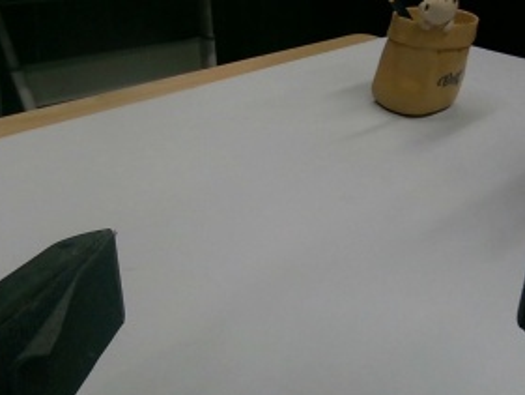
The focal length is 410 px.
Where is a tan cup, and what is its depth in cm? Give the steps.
Position in the image: (419, 73)
Edge pixels: (383, 47), (463, 71)
Apparent span = sqrt((463 - 383)**2 + (71 - 47)**2) = 84 px
Real span ~ 7.5 cm
Distance = focal length * real span / apparent span = 410 * 7.5 / 84 = 36.6 cm
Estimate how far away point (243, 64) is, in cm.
54.1
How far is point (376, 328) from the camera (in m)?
0.19
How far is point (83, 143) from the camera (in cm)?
32.8
